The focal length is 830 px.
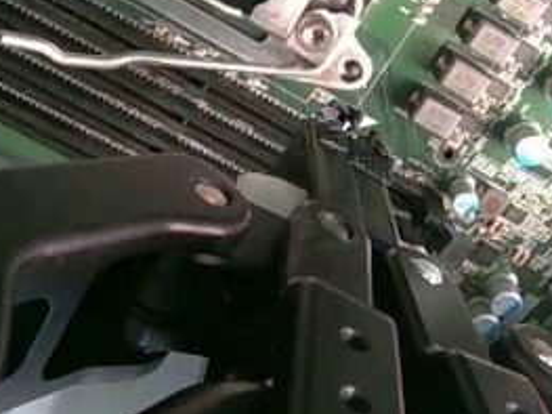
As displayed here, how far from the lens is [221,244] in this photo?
0.11 m

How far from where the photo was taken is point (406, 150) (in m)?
0.20

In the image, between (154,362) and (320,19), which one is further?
(320,19)

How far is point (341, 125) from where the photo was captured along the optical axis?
0.20m

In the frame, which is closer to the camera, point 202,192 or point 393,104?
point 202,192

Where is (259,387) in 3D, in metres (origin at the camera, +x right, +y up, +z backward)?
(-0.002, -0.020, -0.090)

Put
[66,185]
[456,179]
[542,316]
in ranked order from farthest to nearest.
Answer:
[542,316] > [456,179] > [66,185]

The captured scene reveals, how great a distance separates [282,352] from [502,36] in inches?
4.49

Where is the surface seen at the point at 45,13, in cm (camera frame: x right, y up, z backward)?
(-5.2, 4.3, -18.6)

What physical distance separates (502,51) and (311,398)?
0.12m

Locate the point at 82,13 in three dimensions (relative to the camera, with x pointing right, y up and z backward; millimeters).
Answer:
(-43, 43, -186)

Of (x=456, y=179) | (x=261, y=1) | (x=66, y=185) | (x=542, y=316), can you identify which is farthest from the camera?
(x=542, y=316)

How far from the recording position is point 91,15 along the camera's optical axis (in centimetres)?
18.6

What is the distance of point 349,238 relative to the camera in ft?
0.41

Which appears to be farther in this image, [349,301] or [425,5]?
[425,5]

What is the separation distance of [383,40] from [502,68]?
2.8 cm

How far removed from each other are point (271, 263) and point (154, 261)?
0.058 feet

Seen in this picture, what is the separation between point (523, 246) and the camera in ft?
0.70

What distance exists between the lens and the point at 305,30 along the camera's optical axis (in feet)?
0.60

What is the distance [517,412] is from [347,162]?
0.07 meters

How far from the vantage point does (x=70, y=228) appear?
9.3 cm

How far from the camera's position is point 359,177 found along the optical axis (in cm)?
14.9

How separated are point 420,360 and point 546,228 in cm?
11.8
